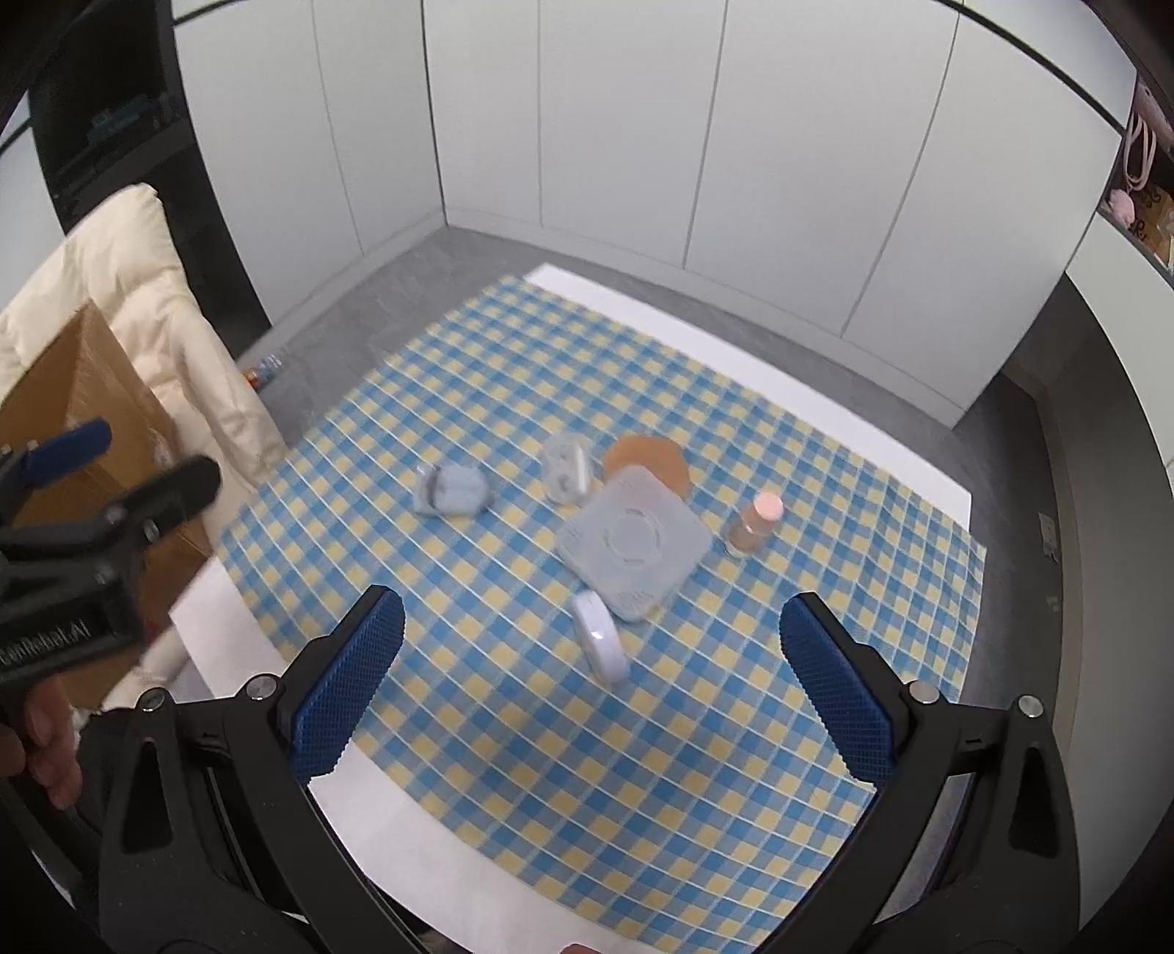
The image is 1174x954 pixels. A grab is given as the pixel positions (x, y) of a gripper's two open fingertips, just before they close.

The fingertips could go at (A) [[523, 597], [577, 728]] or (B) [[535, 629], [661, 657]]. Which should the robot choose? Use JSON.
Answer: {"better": "B", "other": "misses"}

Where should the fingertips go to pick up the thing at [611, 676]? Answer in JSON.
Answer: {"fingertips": [[567, 654], [628, 630]]}

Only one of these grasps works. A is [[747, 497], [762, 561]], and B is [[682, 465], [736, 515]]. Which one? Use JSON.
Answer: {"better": "A", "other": "finger_hits_object"}

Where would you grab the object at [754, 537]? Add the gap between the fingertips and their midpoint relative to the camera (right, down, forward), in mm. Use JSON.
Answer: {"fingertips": [[725, 509], [777, 551]], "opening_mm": 46, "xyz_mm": [109, 45, 288]}

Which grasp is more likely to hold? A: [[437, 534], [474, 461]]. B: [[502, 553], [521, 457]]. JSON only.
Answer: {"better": "A", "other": "misses"}

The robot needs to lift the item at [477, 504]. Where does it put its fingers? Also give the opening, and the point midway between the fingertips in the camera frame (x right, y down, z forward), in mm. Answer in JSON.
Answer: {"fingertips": [[451, 531], [458, 462]], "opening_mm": 58, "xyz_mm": [-99, 24, 323]}

